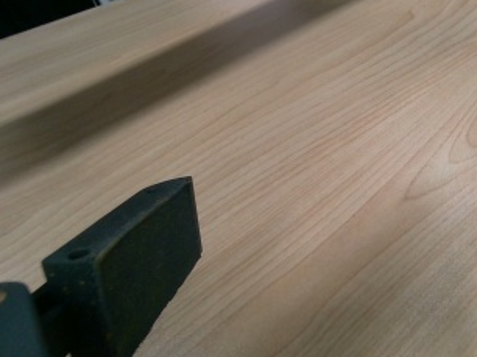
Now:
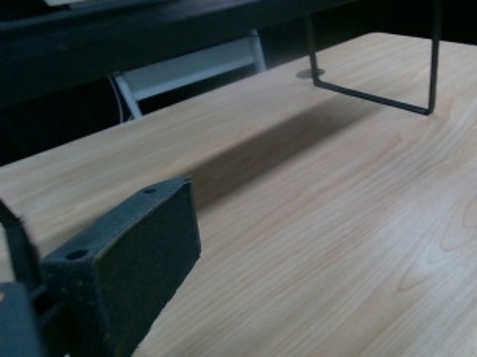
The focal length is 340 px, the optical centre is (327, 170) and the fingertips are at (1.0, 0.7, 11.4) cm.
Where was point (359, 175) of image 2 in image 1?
[356, 58]
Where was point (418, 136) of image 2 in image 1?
[438, 10]
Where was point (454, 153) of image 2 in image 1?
out of view
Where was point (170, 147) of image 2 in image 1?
[121, 41]
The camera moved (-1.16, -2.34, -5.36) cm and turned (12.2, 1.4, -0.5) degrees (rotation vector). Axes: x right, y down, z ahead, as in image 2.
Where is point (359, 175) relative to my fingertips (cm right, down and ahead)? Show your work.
Same point in image 1: (356, 58)
Lens distortion: small
With the camera's turn undone = (356, 58) rotated by (-12.2, -1.4, 0.5) degrees = (347, 134)
Disparity in y = 134 − 175 = -41 px
Pixels from centre = 134 − 170 = -36 px
Depth = (focal length × move down − pixels from centre × move ahead) / disparity = (340 × (-2.34) − (-36) × (-5.36)) / (-41) = (-795.6 − 192.96) / (-41) = -988.56 / (-41) = 24.1 cm
Right of the camera = (x − centre x) × depth / focal length = (359 − 327) × 24.1 / 340 = 2.3 cm
Down from the camera = (y − centre y) × depth / focal length = (175 − 170) × 24.1 / 340 = 0.4 cm
Offset = (right, down, depth) − fingertips = (2.3, 0.4, 24.1) − (1.0, 0.7, 11.4) = (1.3, -0.3, 12.7) cm
Between the fingers? no
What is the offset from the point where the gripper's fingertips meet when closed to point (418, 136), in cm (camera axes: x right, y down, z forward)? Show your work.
Same point in image 1: (438, 10)
Lens distortion: small
With the camera's turn undone = (438, 10) rotated by (-12.2, -1.4, 0.5) degrees = (422, 93)
Disparity in y = 93 − 136 = -43 px
Pixels from centre = 93 − 170 = -77 px
Depth = (focal length × move down − pixels from centre × move ahead) / disparity = (340 × (-2.34) − (-77) × (-5.36)) / (-43) = (-795.6 − 412.72) / (-43) = -1208.32 / (-43) = 28.1 cm
Right of the camera = (x − centre x) × depth / focal length = (418 − 327) × 28.1 / 340 = 7.5 cm
Down from the camera = (y − centre y) × depth / focal length = (136 − 170) × 28.1 / 340 = -2.8 cm
Offset = (right, down, depth) − fingertips = (7.5, -2.8, 28.1) − (1.0, 0.7, 11.4) = (6.5, -3.5, 16.7) cm
Between the fingers? no
